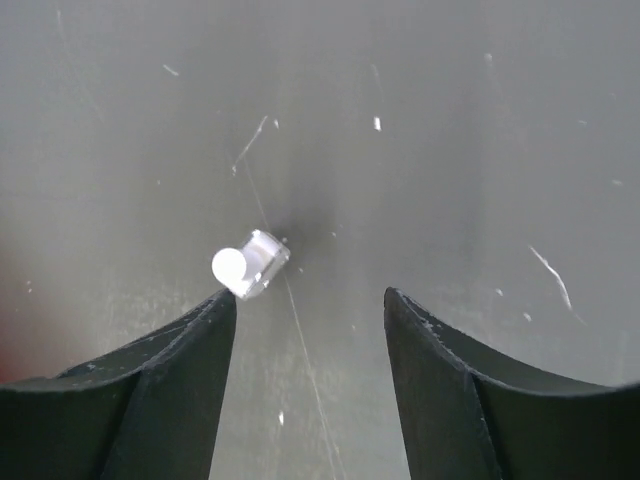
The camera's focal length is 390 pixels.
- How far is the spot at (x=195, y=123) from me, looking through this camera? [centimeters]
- 24.3 centimeters
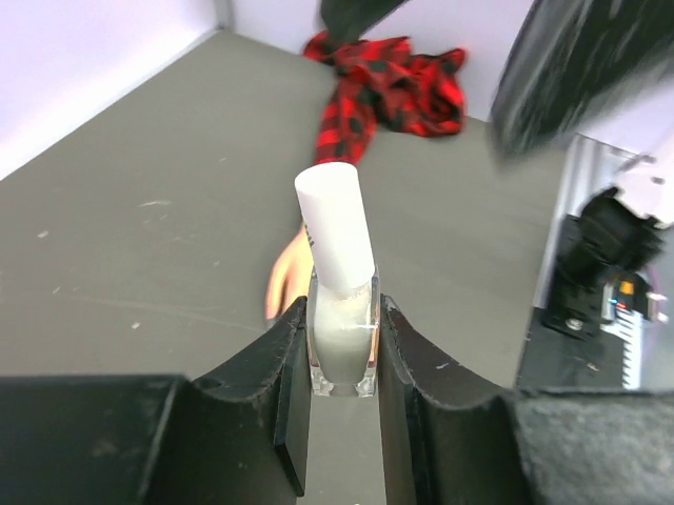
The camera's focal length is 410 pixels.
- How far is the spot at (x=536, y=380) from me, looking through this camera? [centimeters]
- 45.3 centimeters
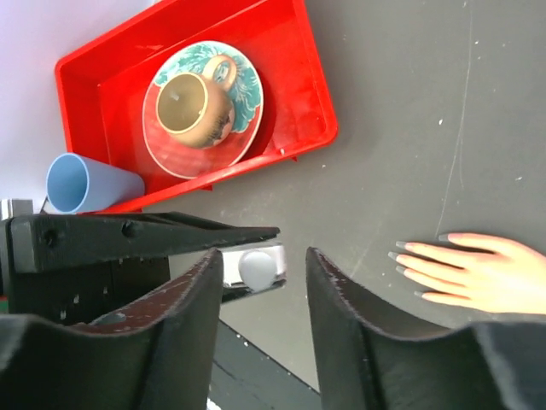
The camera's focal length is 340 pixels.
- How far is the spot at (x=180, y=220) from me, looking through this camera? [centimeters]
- 21.3 centimeters
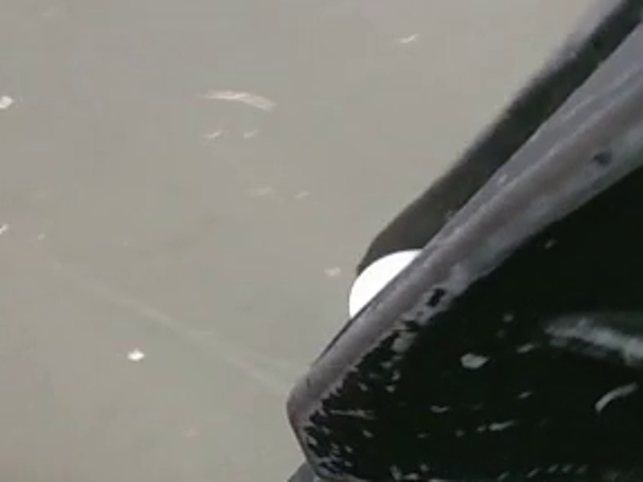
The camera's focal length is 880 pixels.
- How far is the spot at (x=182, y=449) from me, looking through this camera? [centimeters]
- 42.5 centimeters
